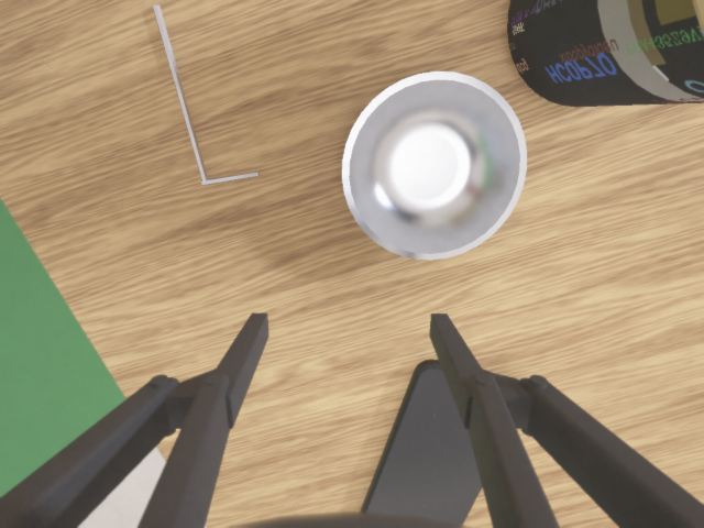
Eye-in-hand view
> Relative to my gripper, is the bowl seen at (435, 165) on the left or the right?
The bowl seen at (435, 165)? right.
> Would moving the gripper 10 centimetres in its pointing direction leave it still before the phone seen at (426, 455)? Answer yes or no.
no
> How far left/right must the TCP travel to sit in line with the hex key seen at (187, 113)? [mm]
Should be 75 millimetres left.
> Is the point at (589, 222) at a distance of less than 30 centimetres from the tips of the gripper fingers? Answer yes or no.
yes
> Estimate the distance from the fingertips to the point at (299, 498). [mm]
That's about 182 millimetres.
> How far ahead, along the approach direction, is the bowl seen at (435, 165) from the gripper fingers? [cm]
5.7 centimetres forward.
